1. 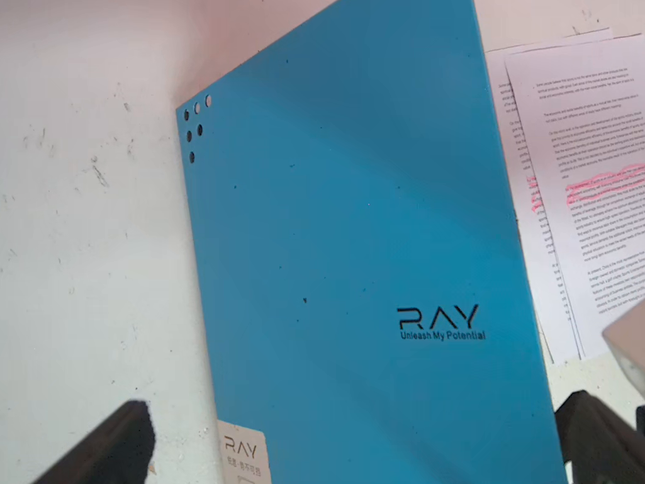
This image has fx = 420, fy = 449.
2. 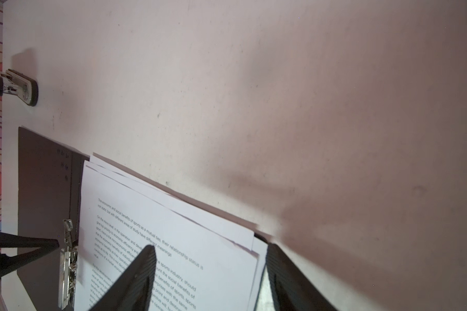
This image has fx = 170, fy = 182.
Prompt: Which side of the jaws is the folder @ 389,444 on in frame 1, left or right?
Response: Right.

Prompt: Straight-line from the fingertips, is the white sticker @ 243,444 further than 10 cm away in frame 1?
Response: Yes.

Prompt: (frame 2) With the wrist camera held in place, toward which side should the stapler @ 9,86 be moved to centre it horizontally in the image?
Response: Right.

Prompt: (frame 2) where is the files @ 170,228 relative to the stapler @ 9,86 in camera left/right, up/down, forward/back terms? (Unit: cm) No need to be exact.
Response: 29 cm to the right, 16 cm down and 13 cm back.

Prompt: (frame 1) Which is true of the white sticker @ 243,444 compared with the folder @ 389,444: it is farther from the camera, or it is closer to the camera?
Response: Farther.

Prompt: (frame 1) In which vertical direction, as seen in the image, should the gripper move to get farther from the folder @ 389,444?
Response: Up.

